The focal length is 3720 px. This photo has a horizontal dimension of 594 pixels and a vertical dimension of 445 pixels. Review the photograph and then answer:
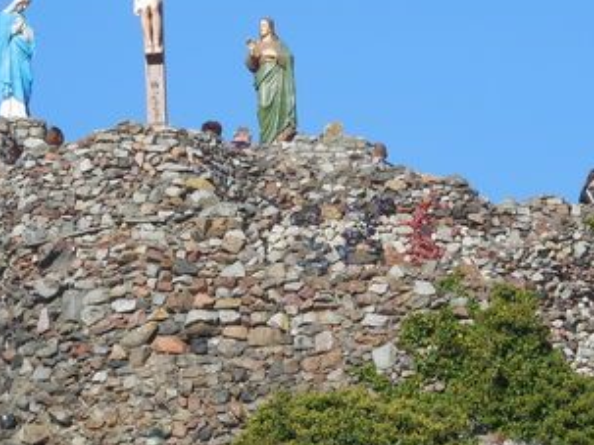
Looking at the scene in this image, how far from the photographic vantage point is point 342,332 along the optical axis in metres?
52.5

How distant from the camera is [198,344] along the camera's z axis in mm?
51436

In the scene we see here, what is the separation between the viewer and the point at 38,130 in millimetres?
54497

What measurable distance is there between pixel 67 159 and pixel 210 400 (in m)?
5.11

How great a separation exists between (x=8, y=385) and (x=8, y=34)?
21.7ft

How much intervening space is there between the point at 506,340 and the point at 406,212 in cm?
277

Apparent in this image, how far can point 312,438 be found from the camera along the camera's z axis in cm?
4623

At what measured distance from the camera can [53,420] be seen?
50.9 m

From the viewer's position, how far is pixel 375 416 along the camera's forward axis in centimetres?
4698

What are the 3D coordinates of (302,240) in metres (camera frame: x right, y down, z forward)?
(0.08, 0.25, 53.40)

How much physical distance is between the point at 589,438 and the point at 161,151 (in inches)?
295

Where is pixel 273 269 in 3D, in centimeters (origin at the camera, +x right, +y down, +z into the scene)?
(-33, 67, 5277)

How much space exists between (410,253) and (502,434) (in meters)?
3.30

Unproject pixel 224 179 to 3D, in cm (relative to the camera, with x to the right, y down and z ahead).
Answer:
(-105, -63, 5396)

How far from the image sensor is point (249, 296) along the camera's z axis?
172 ft

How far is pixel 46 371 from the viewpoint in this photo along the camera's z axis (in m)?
51.5

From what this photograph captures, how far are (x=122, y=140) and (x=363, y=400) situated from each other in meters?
7.96

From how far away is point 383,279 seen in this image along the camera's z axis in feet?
174
